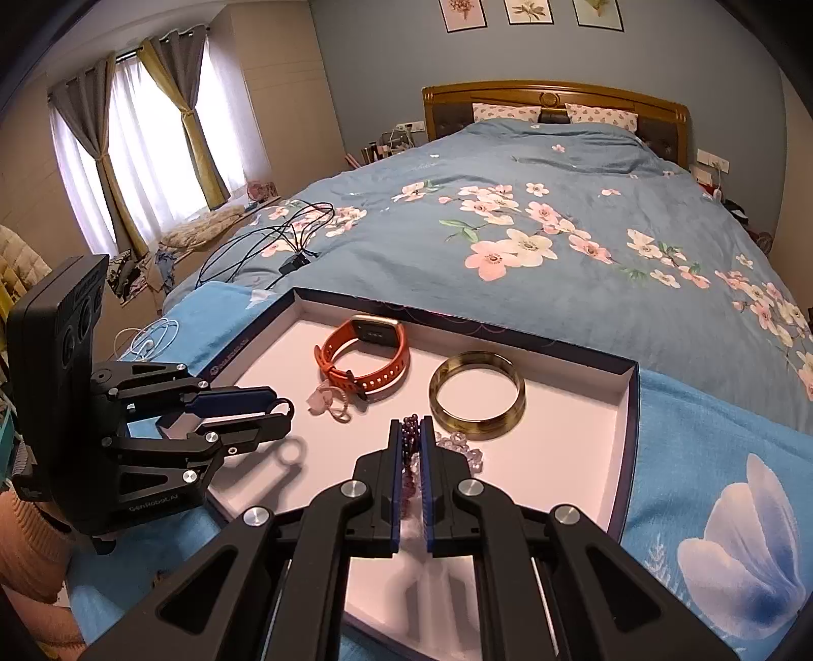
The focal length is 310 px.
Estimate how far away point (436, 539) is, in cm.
6.6
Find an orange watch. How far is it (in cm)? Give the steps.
Position in the image: (371, 329)
Edges: (329, 381), (403, 326)
Size in pixels = sqrt((403 - 329)^2 + (381 - 326)^2) = 92 px
Physical size: about 6.6 cm
Depth = focal length * physical size / size in pixels = 310 * 6.6 / 92 = 22.2 cm
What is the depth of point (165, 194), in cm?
159.7
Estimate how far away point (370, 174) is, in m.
1.103
